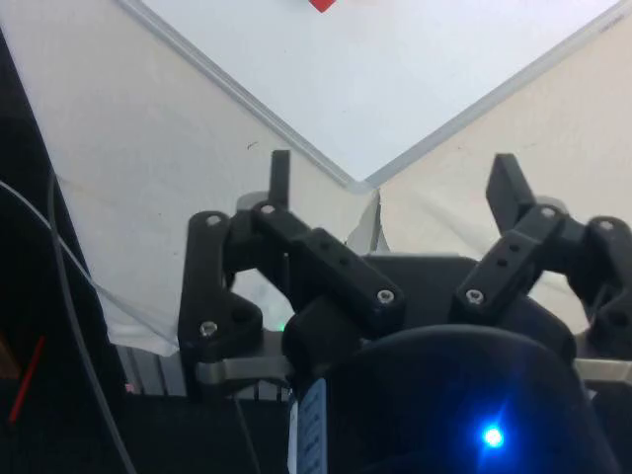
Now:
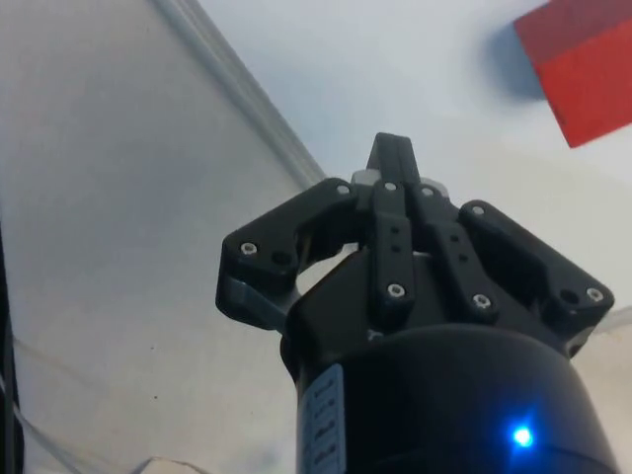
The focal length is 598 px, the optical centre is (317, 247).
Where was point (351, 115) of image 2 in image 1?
[216, 23]
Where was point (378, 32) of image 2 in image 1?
out of view
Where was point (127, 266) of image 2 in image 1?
[125, 154]
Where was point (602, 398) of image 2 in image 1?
[475, 201]
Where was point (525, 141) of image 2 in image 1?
[328, 18]
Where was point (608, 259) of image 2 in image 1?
[421, 89]
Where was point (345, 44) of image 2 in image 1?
out of view
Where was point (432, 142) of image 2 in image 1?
[272, 31]
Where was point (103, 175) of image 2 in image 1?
[91, 93]
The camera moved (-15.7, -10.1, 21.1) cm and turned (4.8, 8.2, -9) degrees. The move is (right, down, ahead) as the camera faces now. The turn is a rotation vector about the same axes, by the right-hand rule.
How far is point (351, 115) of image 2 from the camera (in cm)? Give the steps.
Match in image 1: (216, 23)
Lens distortion: small
Corrected for the turn = (216, 23) rotated by (-4.8, -8.2, 9) degrees = (163, 53)
Disparity in x = 163 - 351 = -188 px
Pixels from centre = 163 - 317 = -154 px
Depth = (focal length · move right - pixels from centre · move ahead) / disparity = (598 · (-15.7) - (-154) · 21.1) / (-188) = (-9388.6 - (-3249.4)) / (-188) = -6139.2 / (-188) = 32.7 cm
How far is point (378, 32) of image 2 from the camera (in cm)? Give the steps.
Match in image 1: out of view, so can't triangulate
Depth by eye ≈ 29.9 cm
